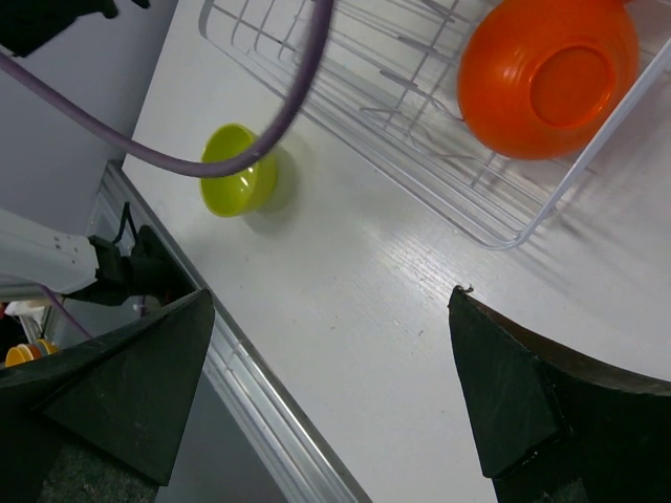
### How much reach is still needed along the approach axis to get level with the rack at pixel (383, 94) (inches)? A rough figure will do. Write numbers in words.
twelve inches

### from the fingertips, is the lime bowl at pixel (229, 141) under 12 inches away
no

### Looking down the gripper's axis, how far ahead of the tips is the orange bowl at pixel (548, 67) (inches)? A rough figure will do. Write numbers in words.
six inches

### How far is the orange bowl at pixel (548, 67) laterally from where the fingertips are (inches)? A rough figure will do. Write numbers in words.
right by five inches

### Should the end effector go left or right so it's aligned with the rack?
right

